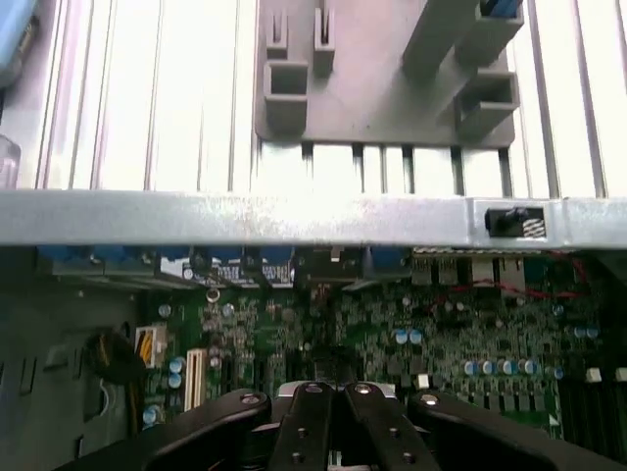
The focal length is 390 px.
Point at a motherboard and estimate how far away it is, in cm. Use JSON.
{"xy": [491, 342], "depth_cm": 26.1}
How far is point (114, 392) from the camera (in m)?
0.213
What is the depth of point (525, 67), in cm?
32.6
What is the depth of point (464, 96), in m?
0.290
